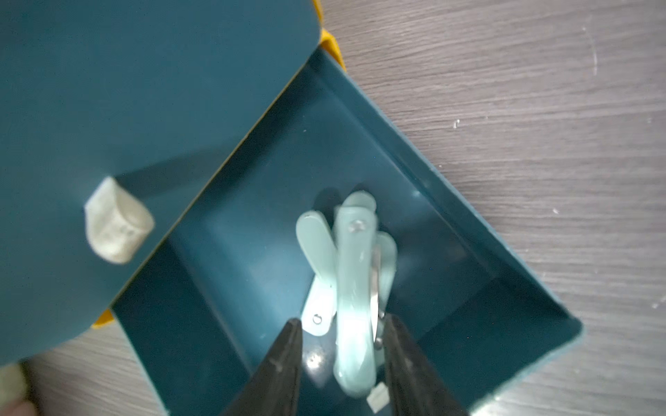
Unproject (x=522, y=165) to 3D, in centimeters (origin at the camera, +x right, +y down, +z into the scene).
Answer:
(11.3, -2.0, 14.2)

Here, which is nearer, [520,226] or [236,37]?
[236,37]

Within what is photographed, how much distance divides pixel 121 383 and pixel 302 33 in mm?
302

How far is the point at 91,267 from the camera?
90 millimetres

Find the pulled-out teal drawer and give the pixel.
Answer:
(450, 201)

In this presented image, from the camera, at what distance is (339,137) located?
0.164 metres

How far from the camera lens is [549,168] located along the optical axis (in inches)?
5.47

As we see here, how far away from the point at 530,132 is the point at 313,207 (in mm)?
144

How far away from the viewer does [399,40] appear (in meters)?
0.166

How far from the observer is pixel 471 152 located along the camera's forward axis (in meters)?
0.150

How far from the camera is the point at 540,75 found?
0.143 m

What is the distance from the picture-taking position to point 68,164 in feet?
0.210

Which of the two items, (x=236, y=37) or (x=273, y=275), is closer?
(x=236, y=37)

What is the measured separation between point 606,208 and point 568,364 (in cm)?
8.6

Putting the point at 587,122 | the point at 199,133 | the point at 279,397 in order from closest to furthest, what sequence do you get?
the point at 279,397 < the point at 199,133 < the point at 587,122

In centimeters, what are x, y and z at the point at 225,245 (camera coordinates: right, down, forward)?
(-8.6, 3.2, 17.7)

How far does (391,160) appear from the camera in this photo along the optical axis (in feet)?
0.506

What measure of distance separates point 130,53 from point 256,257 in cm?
13.4
